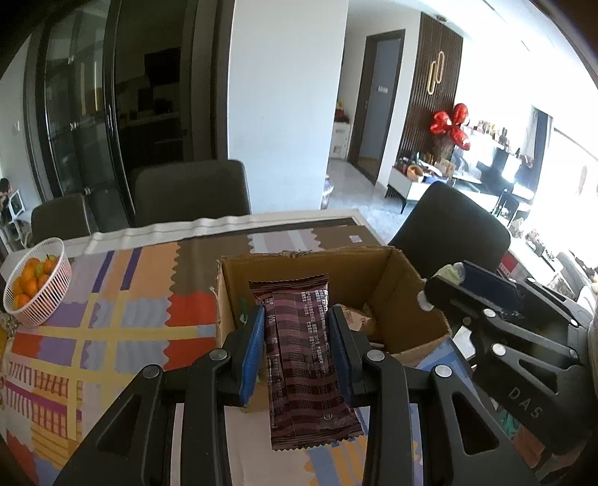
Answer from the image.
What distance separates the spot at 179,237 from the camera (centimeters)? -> about 51.1 centimeters
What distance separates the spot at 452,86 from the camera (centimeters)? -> about 158.9 centimeters
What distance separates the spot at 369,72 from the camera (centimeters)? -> about 242.4 centimeters
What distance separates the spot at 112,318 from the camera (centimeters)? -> about 31.6 centimeters
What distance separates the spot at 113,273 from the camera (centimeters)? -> about 39.6 centimeters
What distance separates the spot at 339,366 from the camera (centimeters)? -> about 8.3 centimeters
